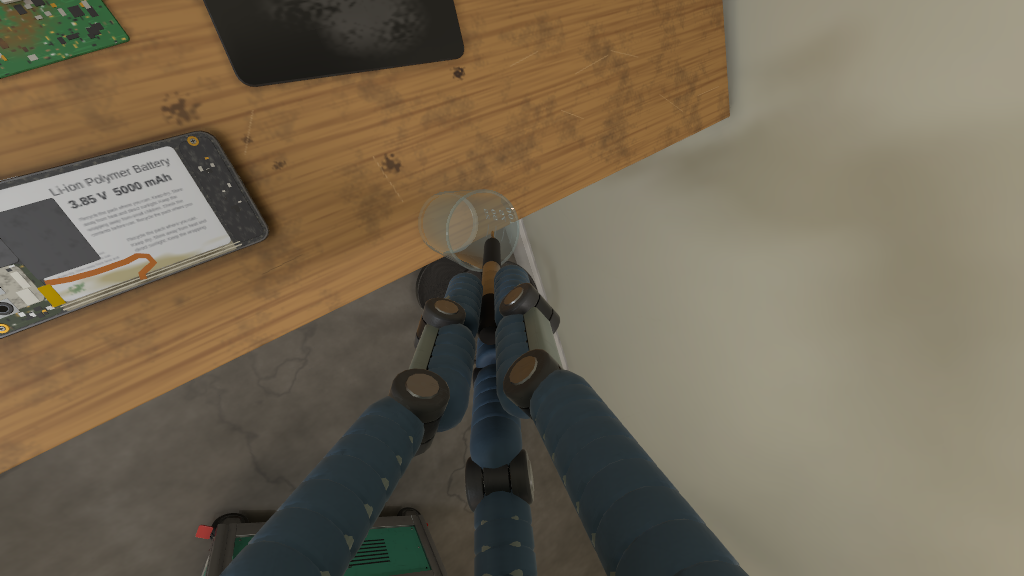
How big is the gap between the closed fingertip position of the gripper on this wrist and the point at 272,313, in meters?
0.191

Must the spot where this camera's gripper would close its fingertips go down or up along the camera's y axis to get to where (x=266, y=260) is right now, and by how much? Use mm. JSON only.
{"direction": "up", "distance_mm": 27}

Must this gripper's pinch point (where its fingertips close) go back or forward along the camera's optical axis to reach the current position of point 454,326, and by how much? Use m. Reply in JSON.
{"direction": "back", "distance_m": 0.039}

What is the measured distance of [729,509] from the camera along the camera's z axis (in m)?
0.926

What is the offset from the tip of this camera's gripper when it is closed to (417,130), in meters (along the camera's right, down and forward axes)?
(-0.063, -0.128, 0.124)

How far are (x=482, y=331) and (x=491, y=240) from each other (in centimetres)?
9.7

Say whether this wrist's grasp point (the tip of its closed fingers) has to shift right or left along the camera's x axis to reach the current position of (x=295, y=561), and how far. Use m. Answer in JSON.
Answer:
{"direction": "left", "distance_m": 0.023}

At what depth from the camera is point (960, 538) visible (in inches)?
20.05

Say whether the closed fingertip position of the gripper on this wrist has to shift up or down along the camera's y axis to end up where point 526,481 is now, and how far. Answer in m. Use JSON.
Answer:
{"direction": "down", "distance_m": 0.045}

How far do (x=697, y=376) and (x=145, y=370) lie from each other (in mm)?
841

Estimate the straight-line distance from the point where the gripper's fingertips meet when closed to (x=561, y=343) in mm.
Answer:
1152

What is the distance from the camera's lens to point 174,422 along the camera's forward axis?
88.0 centimetres

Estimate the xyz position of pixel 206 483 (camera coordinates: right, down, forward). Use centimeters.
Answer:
(-75.4, 48.3, 94.1)

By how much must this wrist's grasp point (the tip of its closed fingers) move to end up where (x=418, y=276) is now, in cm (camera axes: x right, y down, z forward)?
(-25.7, -4.1, 91.8)

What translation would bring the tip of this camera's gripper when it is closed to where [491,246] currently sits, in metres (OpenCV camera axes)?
(-0.003, -0.032, 0.054)

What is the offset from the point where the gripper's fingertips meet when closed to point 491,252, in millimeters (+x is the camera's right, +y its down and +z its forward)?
(-2, -28, 45)

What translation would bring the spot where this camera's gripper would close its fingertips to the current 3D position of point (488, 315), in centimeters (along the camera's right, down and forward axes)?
(0.0, 0.3, -1.5)

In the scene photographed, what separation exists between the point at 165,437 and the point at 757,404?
4.153ft

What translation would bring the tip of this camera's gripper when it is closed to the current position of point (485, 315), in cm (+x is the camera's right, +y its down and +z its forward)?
(-0.1, 0.3, -1.5)

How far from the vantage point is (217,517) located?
97.1 centimetres
